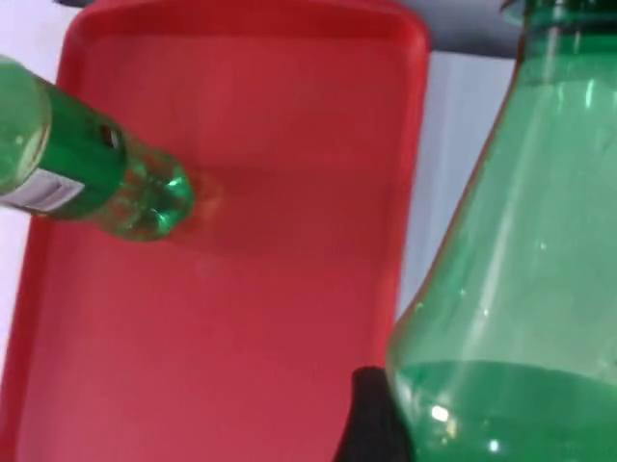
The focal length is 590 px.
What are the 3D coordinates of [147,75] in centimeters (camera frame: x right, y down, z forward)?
(-11.2, -12.1, 41.3)

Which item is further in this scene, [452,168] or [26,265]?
[26,265]

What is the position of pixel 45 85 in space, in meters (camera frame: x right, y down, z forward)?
(-0.112, -0.070, 0.254)

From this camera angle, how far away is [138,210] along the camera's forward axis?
33.0 cm

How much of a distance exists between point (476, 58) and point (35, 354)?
0.350 meters

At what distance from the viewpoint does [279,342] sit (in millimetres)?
371

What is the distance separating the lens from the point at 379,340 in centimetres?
35.6

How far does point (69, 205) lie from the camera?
27.7 centimetres

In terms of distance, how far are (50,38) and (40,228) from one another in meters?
0.145

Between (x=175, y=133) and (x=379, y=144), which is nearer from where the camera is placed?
(x=379, y=144)

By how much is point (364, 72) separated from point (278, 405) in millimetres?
218

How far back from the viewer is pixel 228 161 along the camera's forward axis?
1.286ft

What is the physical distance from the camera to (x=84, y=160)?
0.872ft

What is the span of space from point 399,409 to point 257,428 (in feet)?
0.950

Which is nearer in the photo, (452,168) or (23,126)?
(23,126)

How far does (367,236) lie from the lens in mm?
364

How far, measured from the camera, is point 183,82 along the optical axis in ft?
1.333

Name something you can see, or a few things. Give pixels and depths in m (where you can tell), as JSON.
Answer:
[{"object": "tray", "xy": [290, 319], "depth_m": 0.371}, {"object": "bottle", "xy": [511, 290]}]
